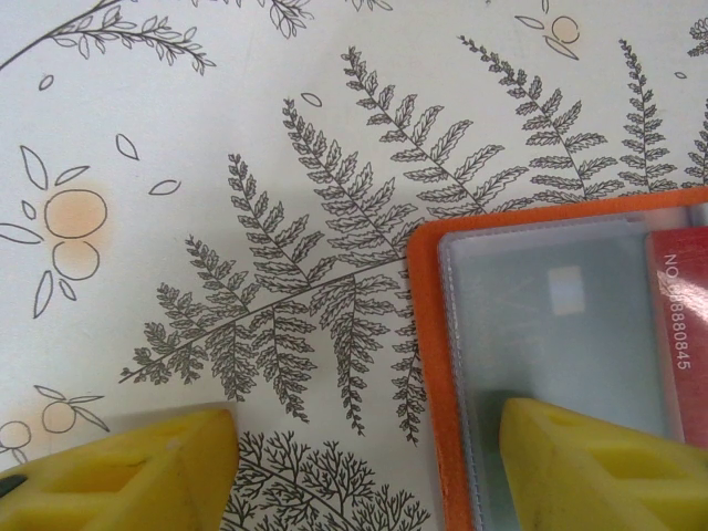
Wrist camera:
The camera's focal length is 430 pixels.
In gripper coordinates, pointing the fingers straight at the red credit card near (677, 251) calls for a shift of 7.4 centimetres right and 3.1 centimetres up.
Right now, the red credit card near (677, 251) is 8.3 centimetres from the gripper tips.
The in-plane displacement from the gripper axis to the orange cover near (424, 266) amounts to 1.3 centimetres right and 2.8 centimetres up.
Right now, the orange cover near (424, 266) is 3.7 centimetres from the gripper tips.
